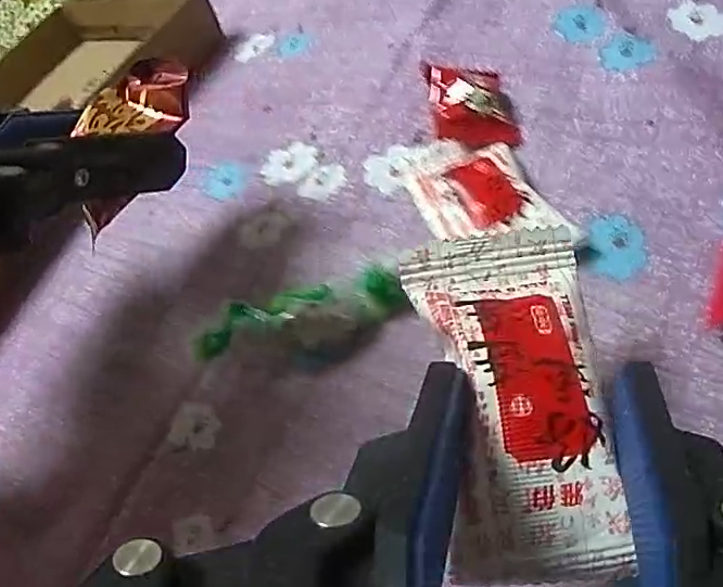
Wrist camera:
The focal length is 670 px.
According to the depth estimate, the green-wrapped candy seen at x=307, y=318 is 19.3 centimeters from the camera.
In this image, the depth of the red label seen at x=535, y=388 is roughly 11.7 centimeters.
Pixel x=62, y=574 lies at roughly 19.3 centimeters from the camera.
